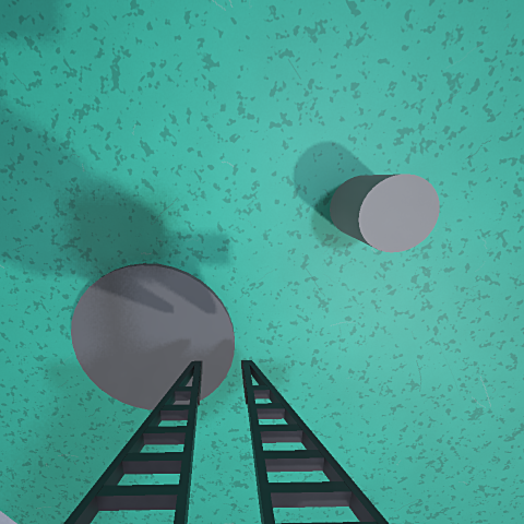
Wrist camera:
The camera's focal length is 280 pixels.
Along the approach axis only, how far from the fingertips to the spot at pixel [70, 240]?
39mm.
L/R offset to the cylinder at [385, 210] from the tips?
63mm right.
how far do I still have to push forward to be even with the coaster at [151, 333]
33mm.
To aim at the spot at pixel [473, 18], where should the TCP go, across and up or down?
105mm right, then 145mm up.
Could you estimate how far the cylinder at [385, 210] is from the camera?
107mm.
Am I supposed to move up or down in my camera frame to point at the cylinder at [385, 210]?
Up.
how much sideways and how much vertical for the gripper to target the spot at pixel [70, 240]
81mm left, then 49mm up.
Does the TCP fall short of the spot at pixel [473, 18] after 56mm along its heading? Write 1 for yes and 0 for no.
0
